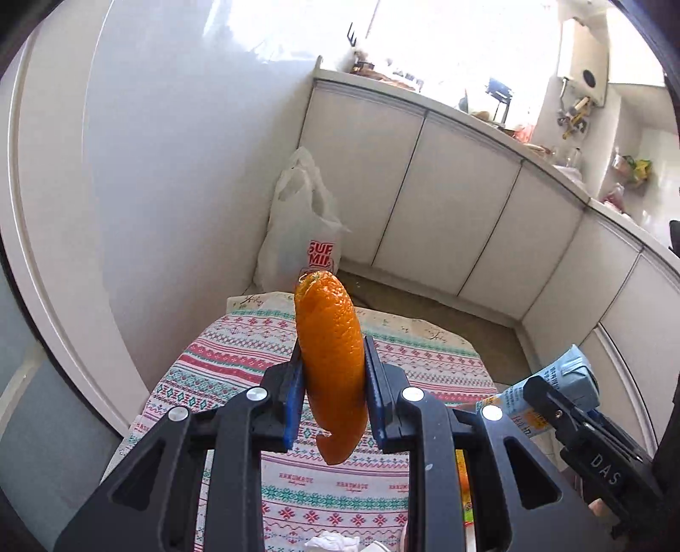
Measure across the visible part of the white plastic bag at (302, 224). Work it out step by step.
Actual size: about 23.8 cm
Edges: (269, 216), (341, 233)
Size in the image = sqrt((341 - 269)^2 + (233 - 216)^2) = 74 px
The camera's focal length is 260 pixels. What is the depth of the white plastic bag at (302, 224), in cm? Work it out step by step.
Distance from the camera = focal length * actual size / size in the image = 260 * 23.8 / 74 = 83.6 cm
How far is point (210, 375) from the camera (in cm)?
33.3
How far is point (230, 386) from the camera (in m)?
0.329
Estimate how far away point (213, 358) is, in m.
0.370
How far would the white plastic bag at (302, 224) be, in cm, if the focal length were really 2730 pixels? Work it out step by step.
Distance from the camera = focal length * actual size / size in the image = 2730 * 23.8 / 74 = 878.0 cm
